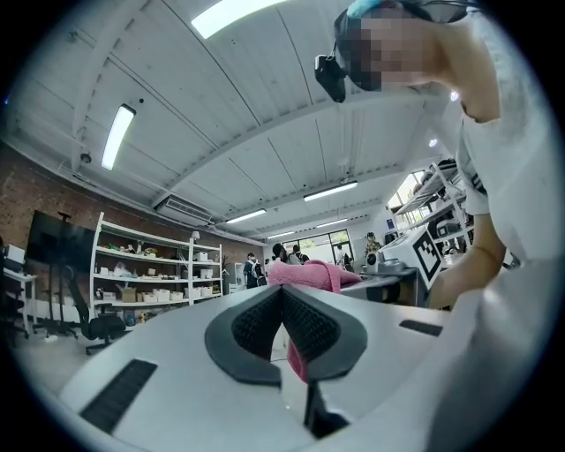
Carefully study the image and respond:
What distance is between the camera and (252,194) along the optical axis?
3.24m

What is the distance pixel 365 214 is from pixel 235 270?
5.60 meters

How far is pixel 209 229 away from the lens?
413.9cm

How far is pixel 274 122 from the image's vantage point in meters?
1.51

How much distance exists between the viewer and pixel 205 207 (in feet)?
10.11

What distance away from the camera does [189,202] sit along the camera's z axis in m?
2.89

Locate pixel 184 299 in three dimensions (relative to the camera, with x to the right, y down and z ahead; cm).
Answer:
(-213.1, 161.7, 225.7)

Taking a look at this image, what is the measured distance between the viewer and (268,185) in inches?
118.18

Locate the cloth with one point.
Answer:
(305, 274)

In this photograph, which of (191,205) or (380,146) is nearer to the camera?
(380,146)

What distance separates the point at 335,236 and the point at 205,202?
16.499 feet

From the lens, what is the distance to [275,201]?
357.4cm

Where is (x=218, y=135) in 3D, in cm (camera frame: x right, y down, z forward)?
(-92.9, -129.0, 159.9)

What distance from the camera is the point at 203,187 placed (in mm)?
2634

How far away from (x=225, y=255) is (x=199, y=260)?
165.9cm

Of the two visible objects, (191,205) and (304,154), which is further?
(191,205)

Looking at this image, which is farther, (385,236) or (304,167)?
(385,236)

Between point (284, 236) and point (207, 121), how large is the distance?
5039 millimetres
